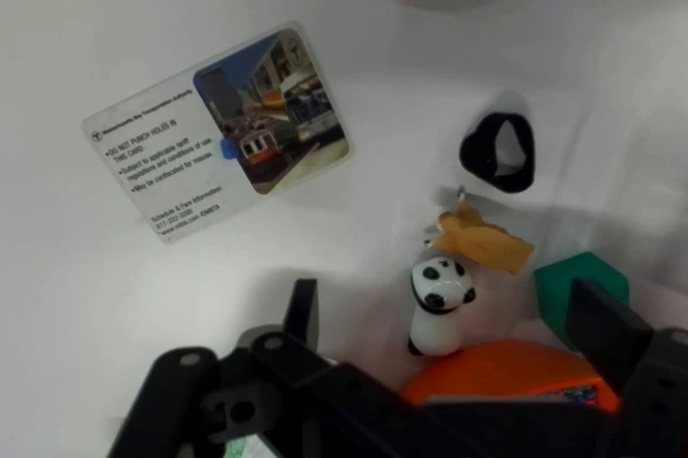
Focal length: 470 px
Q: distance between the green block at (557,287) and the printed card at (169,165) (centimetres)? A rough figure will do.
17cm

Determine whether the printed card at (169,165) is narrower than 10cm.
yes

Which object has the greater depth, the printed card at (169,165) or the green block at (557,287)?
the green block

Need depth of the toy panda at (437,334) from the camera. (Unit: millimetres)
210mm

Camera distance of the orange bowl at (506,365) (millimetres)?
204mm

